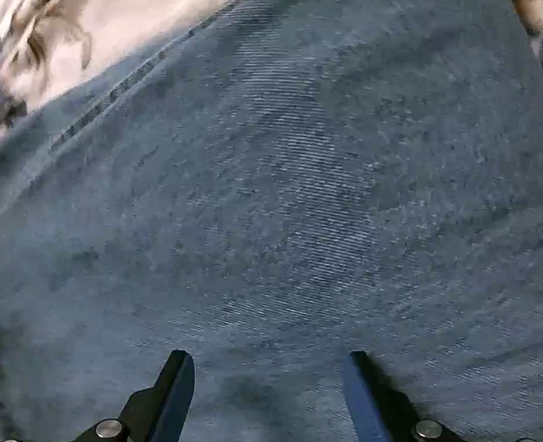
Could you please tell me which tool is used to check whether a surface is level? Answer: A spirit level.
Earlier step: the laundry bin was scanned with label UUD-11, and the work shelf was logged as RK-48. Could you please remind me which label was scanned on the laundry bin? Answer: UUD-11
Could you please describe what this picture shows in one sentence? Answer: A close-up of dark blue, denim-like fabric lies over a pale surface, with two dark gripper fingers reaching in from the bottom edge.
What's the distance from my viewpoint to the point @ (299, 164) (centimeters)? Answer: It's about 10.8 centimeters away.
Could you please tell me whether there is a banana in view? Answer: No, there isn't.
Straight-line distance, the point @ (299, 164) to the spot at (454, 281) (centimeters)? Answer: Best guess: 5.8 centimeters.
